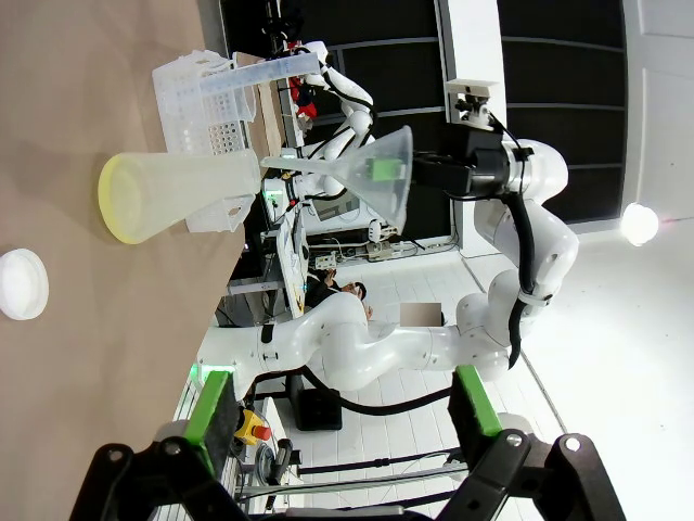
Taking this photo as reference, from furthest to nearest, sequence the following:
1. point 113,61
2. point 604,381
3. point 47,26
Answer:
1. point 604,381
2. point 113,61
3. point 47,26

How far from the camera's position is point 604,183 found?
4896mm

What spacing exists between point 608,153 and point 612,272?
1.836 metres

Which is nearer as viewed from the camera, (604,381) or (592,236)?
(604,381)

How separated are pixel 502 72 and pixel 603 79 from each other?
1.738 m

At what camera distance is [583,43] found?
3880 mm

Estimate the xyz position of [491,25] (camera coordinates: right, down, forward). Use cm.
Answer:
(166.9, -275.9, 367.0)

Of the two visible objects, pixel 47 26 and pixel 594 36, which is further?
pixel 594 36

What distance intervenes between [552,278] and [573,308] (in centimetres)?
395.7

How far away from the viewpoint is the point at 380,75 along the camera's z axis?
165.04 inches

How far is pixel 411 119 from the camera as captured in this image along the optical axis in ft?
14.726

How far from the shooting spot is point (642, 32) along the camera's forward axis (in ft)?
11.404

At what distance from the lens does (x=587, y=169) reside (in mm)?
4767

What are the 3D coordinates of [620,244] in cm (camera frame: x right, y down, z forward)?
(400.2, -32.9, 472.5)

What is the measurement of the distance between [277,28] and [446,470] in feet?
13.083

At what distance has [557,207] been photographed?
16.482 ft

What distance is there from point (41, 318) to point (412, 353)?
27.73 inches

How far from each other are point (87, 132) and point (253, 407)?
90.0cm

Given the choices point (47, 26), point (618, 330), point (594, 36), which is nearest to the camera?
point (47, 26)

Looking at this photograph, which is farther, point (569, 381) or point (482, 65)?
point (482, 65)

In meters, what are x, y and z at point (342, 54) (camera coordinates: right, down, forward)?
(-0.039, -2.430, 4.046)

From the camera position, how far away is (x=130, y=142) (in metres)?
0.422

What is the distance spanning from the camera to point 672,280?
3.823 meters
